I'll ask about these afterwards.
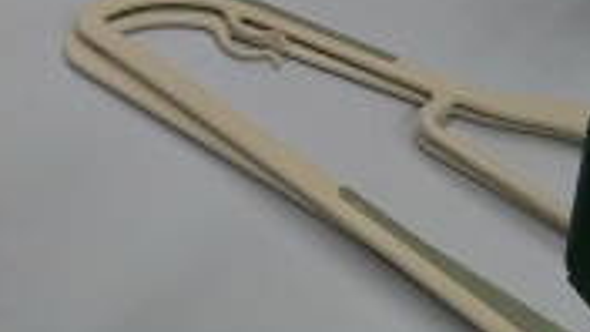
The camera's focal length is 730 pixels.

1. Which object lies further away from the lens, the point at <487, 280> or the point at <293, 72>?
The point at <293, 72>.
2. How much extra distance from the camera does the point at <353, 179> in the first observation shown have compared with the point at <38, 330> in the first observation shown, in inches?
2.5 inches.
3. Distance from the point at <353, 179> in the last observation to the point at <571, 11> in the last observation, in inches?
6.6 inches.
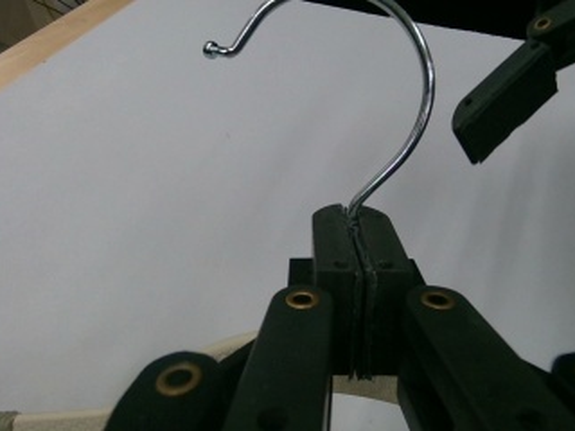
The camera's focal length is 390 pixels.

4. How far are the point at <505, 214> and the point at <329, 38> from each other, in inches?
9.1 inches.
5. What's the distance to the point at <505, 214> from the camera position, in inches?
9.1 inches.
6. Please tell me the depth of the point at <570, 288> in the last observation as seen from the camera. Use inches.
7.9 inches.
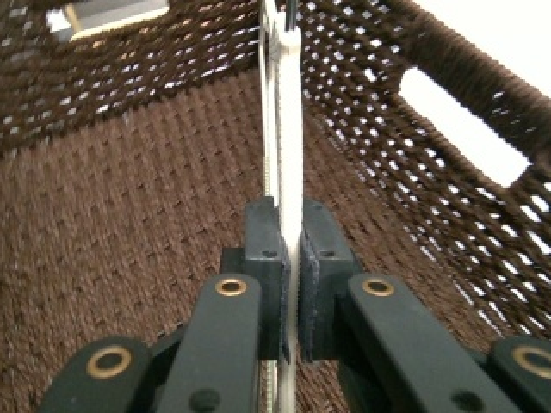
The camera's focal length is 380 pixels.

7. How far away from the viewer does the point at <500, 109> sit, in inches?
6.7 inches.
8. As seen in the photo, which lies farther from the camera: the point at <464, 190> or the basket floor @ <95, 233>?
The basket floor @ <95, 233>.
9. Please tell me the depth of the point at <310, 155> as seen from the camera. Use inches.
11.3 inches.
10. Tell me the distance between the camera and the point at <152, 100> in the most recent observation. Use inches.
11.8 inches.
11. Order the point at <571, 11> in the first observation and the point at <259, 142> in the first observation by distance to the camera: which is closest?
The point at <259, 142> in the first observation.
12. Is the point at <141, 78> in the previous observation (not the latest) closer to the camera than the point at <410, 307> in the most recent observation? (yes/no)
No.
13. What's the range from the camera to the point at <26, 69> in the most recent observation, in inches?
9.2 inches.
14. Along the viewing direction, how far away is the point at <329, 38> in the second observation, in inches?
14.3 inches.
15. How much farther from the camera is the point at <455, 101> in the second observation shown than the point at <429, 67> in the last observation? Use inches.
3.9 inches.
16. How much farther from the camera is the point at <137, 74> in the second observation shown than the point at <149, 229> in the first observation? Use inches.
4.6 inches.
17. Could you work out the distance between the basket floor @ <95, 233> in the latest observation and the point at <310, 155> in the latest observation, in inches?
6.4 inches.
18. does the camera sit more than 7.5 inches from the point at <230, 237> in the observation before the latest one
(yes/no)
Yes.
